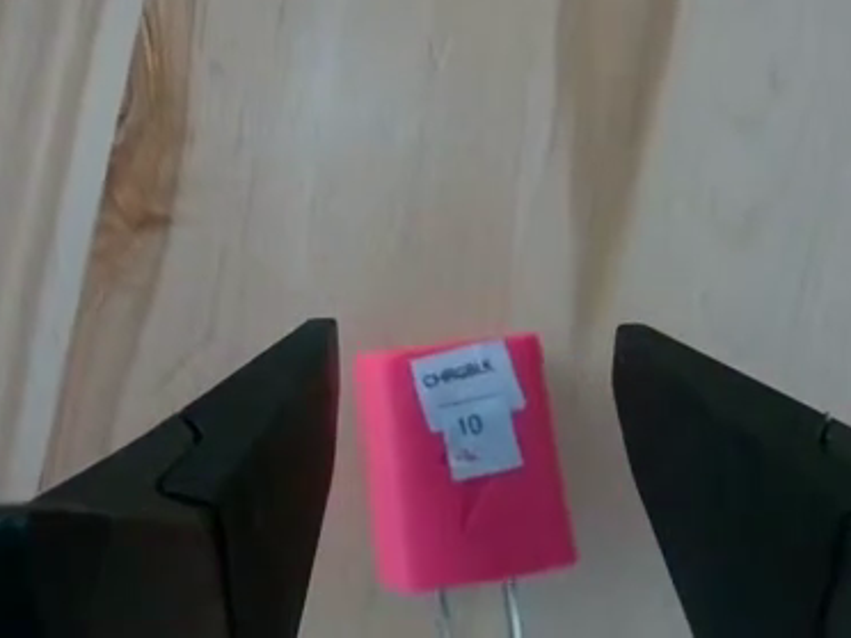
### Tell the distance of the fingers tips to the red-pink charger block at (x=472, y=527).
3.0 cm

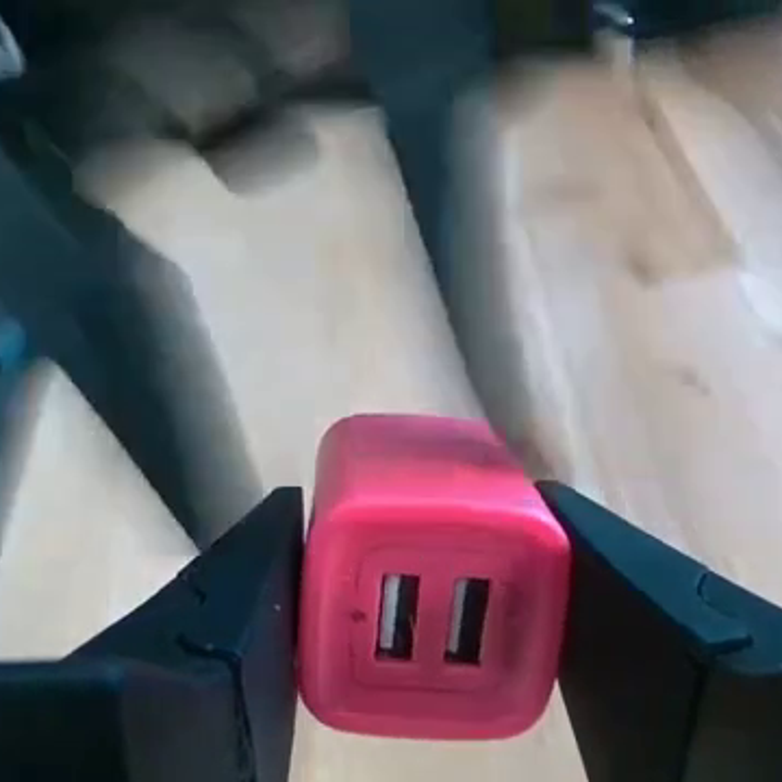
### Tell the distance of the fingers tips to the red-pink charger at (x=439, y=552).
2.4 cm

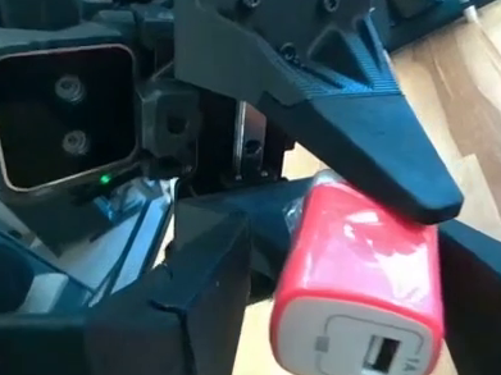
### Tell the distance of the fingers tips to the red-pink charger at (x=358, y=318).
3.9 cm

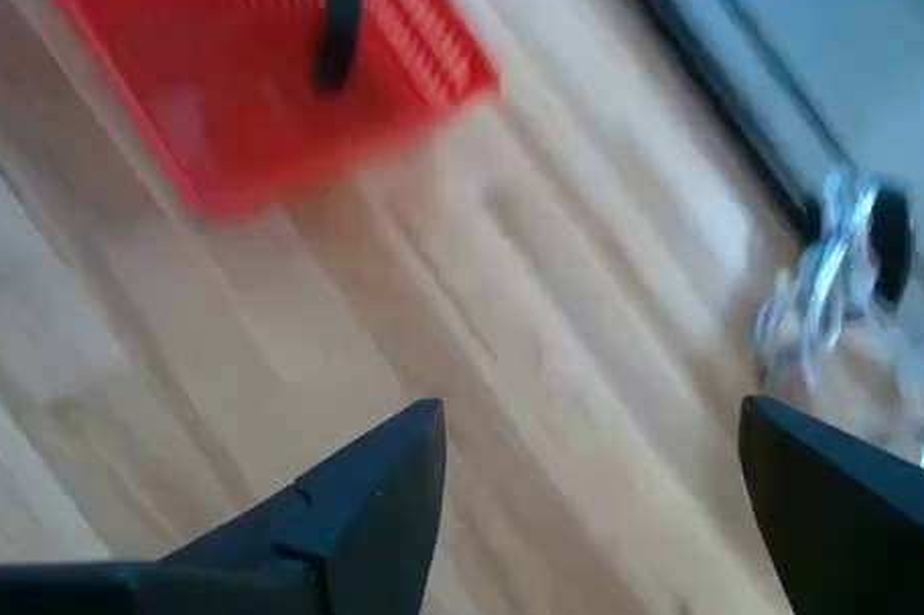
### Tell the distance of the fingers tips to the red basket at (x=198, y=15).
30.5 cm

